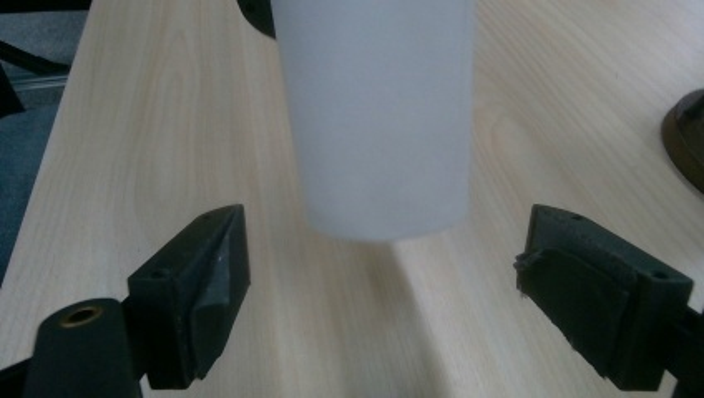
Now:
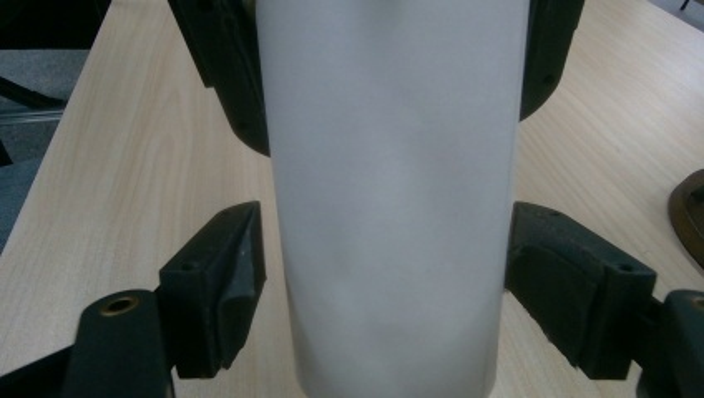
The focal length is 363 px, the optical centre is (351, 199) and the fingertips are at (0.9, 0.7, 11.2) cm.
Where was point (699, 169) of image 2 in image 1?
[695, 90]
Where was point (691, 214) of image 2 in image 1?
[682, 130]
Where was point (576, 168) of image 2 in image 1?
[572, 93]
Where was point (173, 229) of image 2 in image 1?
[188, 168]
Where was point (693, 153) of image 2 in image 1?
[693, 76]
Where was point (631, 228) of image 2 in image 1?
[622, 146]
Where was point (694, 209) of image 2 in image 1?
[686, 126]
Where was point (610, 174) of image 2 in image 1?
[605, 99]
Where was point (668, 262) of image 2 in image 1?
[659, 180]
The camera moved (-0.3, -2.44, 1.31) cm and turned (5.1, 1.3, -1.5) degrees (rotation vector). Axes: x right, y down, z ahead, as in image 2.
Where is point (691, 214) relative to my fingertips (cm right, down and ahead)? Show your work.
Match in image 1: (682, 130)
Lens distortion: small
Corrected for the turn = (682, 130) rotated by (-5.1, -1.3, 1.5) degrees = (665, 172)
Parallax in y = 172 − 214 = -42 px
Pixels from centre = 172 − 199 = -27 px
Depth = (focal length × move down − pixels from centre × move ahead) ÷ parallax = (363 × (-2.44) − (-27) × 1.31) ÷ (-42) = (-885.72 − (-35.37)) ÷ (-42) = -850.35 ÷ (-42) = 20.2 cm
Right of the camera ≈ 19.1 cm
Down from the camera ≈ 0.9 cm
From the fingertips = (right, down, depth) − fingertips = (19.1, 0.9, 20.2) − (0.9, 0.7, 11.2) = (18.2, 0.2, 9.0) cm
Between the fingers? no
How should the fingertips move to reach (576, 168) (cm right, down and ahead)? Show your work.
Match in image 1: (572, 93)
Lens distortion: small
Corrected for the turn = (572, 93) rotated by (-5.1, -1.3, 1.5) degrees = (559, 134)
Parallax in y = 134 − 168 = -34 px
Pixels from centre = 134 − 199 = -65 px
Depth = (focal length × move down − pixels from centre × move ahead) ÷ parallax = (363 × (-2.44) − (-65) × 1.31) ÷ (-34) = (-885.72 − (-85.15)) ÷ (-34) = -800.57 ÷ (-34) = 23.5 cm
Right of the camera ≈ 14.7 cm
Down from the camera ≈ -2.0 cm
From the fingertips = (right, down, depth) − fingertips = (14.7, -2.0, 23.5) − (0.9, 0.7, 11.2) = (13.8, -2.7, 12.3) cm
Between the fingers? no
